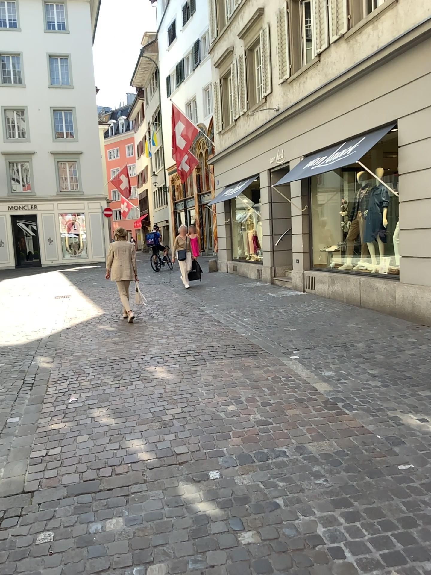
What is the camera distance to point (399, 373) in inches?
189

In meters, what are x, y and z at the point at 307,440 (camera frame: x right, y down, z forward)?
(0.64, 1.09, 3.37)

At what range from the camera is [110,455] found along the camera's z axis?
10.8 feet

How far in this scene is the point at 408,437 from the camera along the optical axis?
338 centimetres

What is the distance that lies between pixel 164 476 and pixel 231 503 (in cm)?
53

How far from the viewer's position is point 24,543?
2408 mm

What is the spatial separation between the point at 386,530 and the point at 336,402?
1746 millimetres

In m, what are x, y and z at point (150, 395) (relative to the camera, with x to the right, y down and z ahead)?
(-0.60, 1.00, 4.39)

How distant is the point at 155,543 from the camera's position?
2.35 meters

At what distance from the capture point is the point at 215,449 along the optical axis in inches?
130

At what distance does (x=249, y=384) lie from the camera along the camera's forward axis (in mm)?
4590

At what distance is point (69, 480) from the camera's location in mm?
3008

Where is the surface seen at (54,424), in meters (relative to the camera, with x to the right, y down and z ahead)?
(-1.32, 1.12, 3.88)

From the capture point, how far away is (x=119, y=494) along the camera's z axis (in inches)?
111
